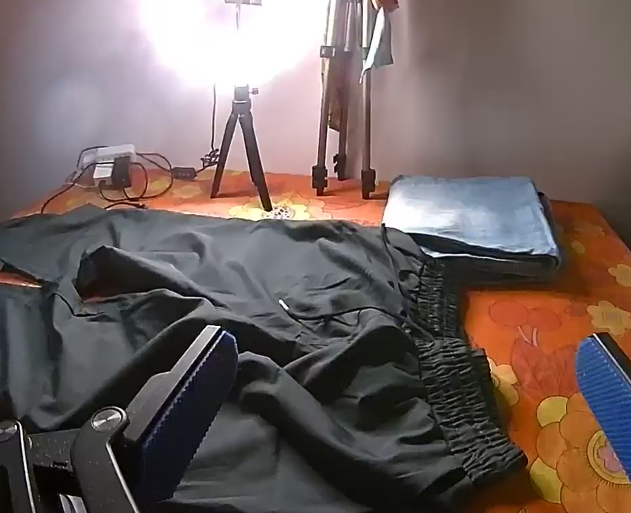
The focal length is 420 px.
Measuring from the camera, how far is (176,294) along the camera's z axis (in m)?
0.414

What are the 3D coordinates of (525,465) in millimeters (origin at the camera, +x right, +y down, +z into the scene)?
(139, 154, 244)

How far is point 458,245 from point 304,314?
216mm

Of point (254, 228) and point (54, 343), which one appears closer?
point (54, 343)

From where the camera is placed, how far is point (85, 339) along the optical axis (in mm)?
394

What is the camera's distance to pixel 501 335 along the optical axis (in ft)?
1.326

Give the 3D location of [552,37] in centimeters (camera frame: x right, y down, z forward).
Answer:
(39.3, -37.4, 56.2)

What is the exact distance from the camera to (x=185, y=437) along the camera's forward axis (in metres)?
0.091

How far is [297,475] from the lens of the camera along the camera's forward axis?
0.266 m

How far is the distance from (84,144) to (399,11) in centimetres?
79.2

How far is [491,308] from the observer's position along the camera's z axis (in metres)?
0.445

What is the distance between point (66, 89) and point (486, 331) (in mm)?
1041

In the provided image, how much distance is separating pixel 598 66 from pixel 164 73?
83.7 centimetres

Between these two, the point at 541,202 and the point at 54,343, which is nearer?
the point at 54,343

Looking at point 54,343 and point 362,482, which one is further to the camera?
point 54,343

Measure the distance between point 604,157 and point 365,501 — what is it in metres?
0.731

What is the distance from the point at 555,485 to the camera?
24.3 centimetres

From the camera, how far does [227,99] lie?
76.1cm

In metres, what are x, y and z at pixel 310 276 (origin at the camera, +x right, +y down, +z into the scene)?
(-0.006, 0.022, 0.469)

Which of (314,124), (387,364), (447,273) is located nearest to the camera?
(387,364)

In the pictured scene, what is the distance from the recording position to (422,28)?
2.050 feet

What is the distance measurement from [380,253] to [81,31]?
86.0 cm

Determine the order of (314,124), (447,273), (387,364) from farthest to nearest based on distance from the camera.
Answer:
1. (314,124)
2. (447,273)
3. (387,364)
